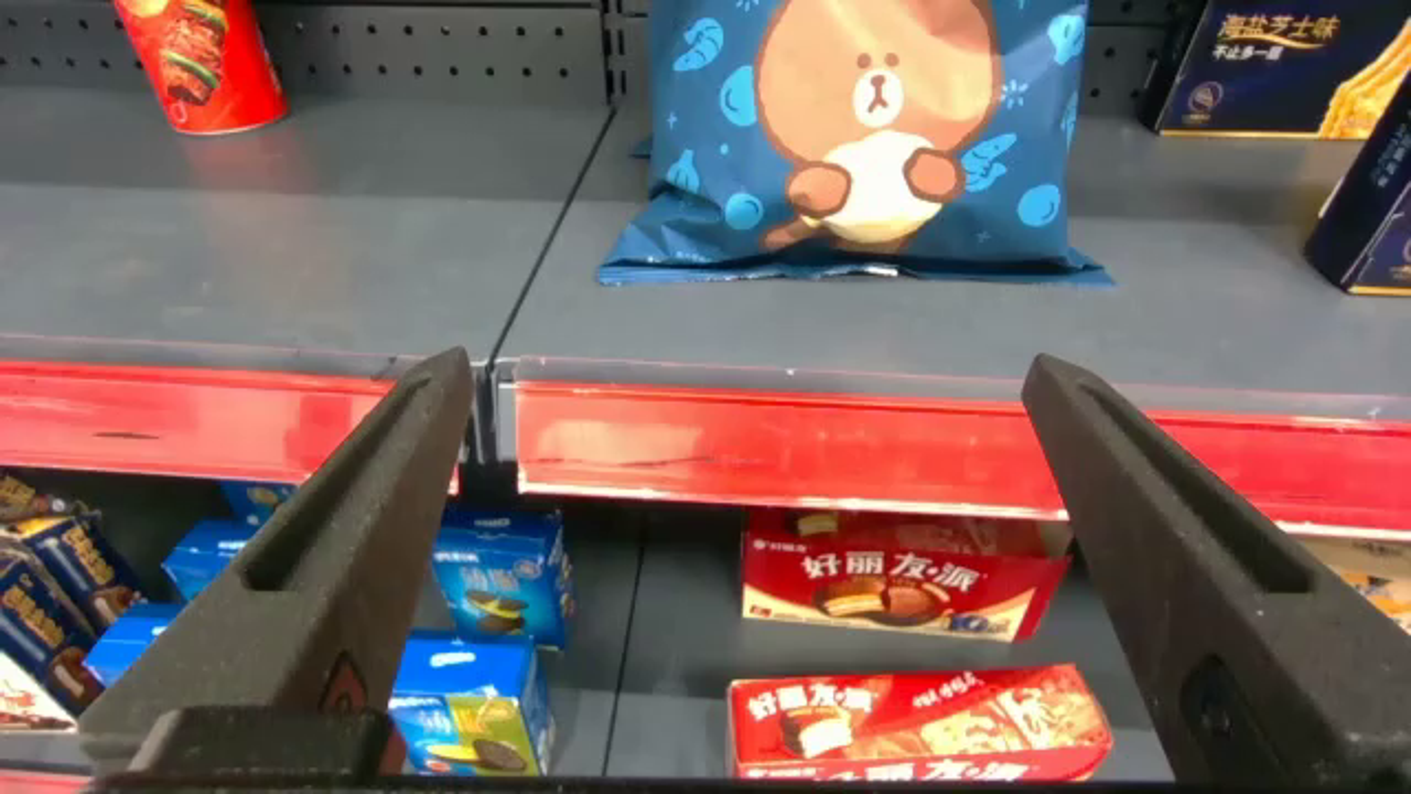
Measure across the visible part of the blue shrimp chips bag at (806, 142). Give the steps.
True size ~ 17.0 cm
Edges: (653, 142), (1070, 142)
Apparent size = 1070 - 653 = 417 px
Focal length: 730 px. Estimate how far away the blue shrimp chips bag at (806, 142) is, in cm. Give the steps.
Depth = focal length * true size / apparent size = 730 * 17.0 / 417 = 29.8 cm
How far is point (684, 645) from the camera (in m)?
0.625
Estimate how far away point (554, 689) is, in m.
0.597
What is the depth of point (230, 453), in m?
0.279
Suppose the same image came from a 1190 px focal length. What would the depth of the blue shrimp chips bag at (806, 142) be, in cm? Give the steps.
Depth = focal length * true size / apparent size = 1190 * 17.0 / 417 = 48.5 cm
